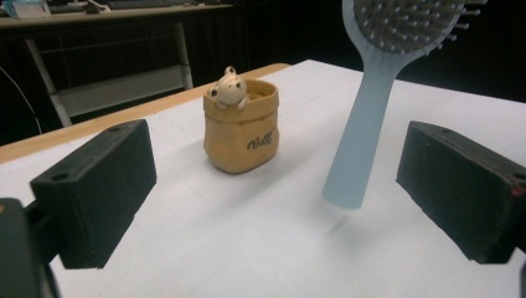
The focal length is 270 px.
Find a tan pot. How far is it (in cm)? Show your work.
Pixel: (243, 132)
Endpoints: (241, 76), (241, 173)
Apparent size = 173 - 76 = 97 px
Actual size ~ 9.8 cm
Distance from the camera = focal length * actual size / apparent size = 270 * 9.8 / 97 = 27.3 cm
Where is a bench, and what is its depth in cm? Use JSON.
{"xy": [248, 247], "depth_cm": 20.7}
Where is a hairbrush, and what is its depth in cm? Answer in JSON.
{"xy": [372, 112], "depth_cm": 18.9}
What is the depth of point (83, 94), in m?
1.482
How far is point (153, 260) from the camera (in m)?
0.198
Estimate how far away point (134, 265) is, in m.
0.194
